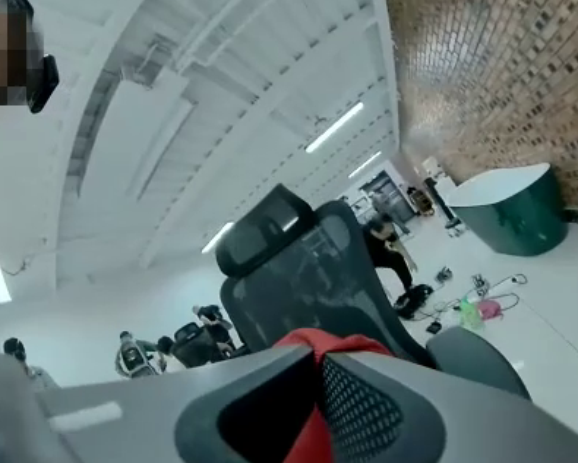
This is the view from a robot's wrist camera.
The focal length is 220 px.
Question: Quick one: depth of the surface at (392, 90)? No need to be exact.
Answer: 3.1 m

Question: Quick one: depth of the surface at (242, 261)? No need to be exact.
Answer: 0.7 m

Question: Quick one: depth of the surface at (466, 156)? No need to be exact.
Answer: 2.2 m

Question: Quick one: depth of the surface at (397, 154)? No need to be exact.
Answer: 5.3 m

